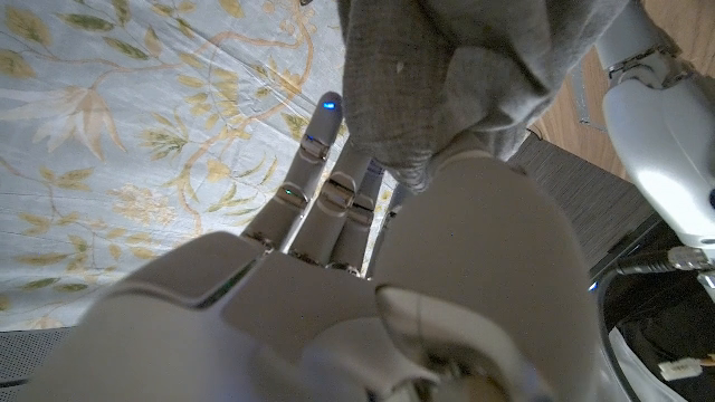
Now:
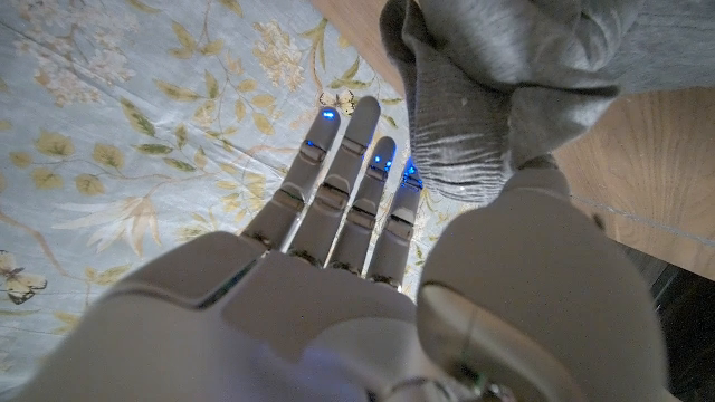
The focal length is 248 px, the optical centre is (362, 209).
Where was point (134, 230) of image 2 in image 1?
[87, 129]
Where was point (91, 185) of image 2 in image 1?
[15, 66]
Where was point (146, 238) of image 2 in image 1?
[104, 139]
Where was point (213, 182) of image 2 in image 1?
[174, 77]
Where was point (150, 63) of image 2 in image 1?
out of view
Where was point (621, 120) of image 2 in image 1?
out of view
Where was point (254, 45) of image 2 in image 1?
out of view
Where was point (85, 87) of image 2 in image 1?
out of view
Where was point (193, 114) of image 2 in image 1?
out of view
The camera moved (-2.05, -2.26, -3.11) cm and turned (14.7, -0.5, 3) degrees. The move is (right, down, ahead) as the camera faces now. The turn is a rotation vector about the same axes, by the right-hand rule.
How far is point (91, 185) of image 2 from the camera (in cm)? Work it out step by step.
Same point in image 1: (15, 66)
Lens distortion: small, but non-square pixels can throw off triangulation
Depth by eye ≈ 34.1 cm
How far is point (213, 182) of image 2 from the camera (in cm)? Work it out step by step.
Same point in image 1: (174, 77)
Lens distortion: small, but non-square pixels can throw off triangulation
Depth by eye ≈ 41.3 cm
